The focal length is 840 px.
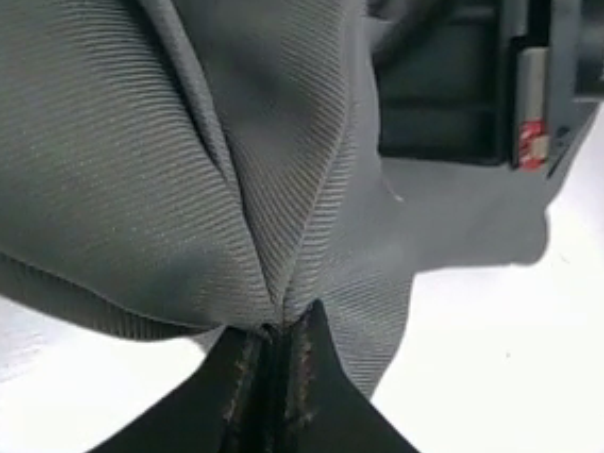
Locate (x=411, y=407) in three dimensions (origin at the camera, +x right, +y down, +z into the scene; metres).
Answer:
(0.058, 0.096, 0.445)

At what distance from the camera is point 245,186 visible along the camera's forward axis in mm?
148

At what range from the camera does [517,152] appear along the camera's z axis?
33.1 centimetres

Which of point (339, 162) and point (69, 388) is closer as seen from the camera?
point (339, 162)

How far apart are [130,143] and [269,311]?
0.121 feet

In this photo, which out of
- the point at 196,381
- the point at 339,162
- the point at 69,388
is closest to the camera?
the point at 196,381

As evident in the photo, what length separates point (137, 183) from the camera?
13.9cm

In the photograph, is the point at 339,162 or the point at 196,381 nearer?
the point at 196,381

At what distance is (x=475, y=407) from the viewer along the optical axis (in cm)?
48.2

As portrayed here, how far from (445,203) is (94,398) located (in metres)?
0.187

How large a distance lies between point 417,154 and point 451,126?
0.061 feet

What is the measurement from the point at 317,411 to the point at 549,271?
441mm

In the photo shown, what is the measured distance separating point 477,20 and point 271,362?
249mm

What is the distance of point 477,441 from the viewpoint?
0.488m

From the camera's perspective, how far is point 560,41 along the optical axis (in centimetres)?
31.6

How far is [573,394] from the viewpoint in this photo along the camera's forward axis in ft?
1.801

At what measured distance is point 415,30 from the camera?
0.344 meters

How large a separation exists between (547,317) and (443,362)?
96 millimetres

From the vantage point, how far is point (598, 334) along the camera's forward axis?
0.557m

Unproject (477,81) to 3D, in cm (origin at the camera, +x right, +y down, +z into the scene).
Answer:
(7.2, -5.9, 34.1)

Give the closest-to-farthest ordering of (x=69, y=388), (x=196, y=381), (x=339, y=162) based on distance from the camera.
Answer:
(x=196, y=381), (x=339, y=162), (x=69, y=388)

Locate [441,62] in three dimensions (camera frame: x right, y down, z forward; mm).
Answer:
(57, -67, 342)
